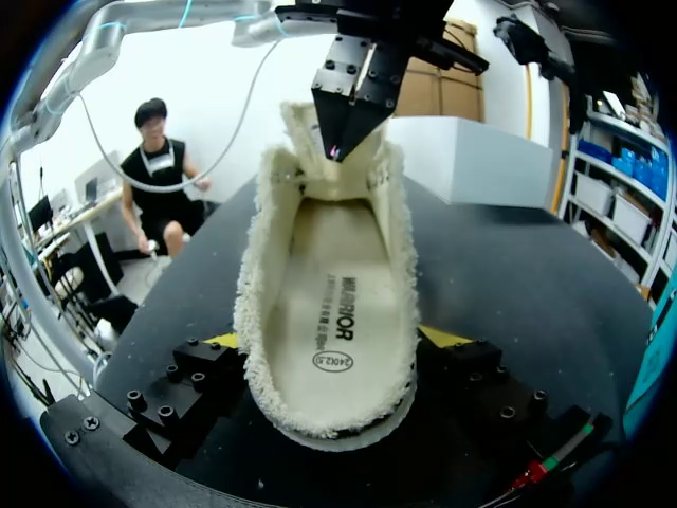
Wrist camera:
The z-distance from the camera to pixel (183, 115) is 1117 millimeters.
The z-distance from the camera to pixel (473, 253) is 202 millimeters.
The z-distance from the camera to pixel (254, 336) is 86 millimeters.
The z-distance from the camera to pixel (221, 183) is 1435 millimeters.
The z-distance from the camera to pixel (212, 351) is 72 millimeters.
